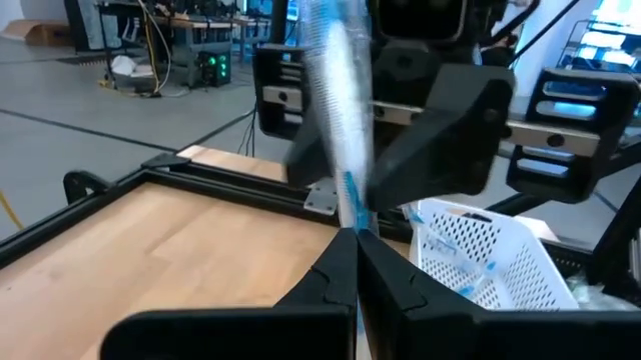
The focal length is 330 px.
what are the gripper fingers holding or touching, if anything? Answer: They're at the lower end of a slim item in clear plastic with some blue on it.
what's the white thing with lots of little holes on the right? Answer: It's a white plastic basket.
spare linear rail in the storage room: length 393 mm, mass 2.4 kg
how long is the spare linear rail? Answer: The spare linear rail is 393 mm long.
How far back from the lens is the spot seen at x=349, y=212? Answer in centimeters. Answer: Approx. 11 cm
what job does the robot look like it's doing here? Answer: handling small packaged items
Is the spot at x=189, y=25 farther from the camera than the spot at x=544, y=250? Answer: Yes
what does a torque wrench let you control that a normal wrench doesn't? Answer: It lets you tighten a fastener to a set torque.
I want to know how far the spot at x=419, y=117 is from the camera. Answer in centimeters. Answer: Approx. 13 cm
